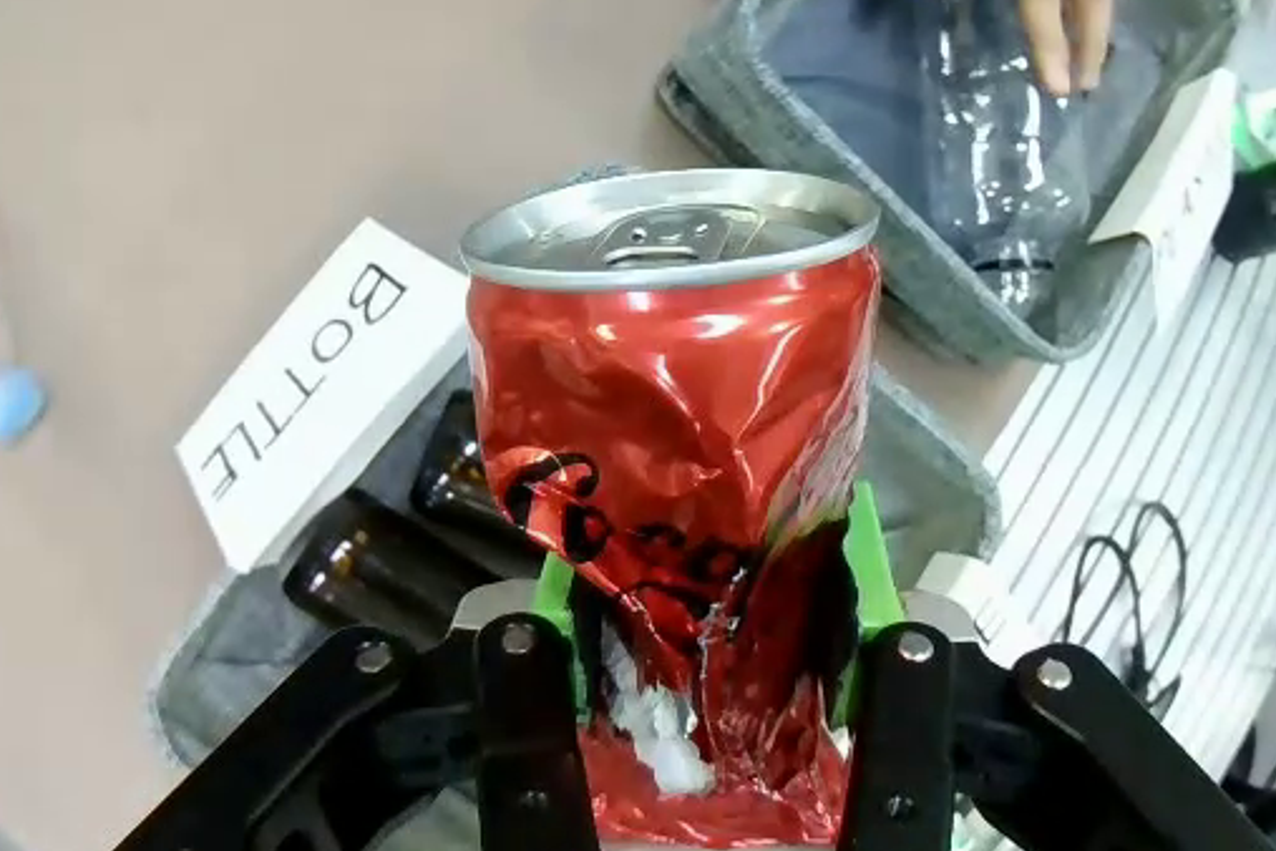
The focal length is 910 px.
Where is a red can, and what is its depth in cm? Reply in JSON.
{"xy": [673, 323], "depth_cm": 9.8}
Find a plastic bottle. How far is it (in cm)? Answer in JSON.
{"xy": [1007, 167], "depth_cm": 46.0}
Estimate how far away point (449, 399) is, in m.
0.374
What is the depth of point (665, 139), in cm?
43.5
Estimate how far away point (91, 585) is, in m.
0.348
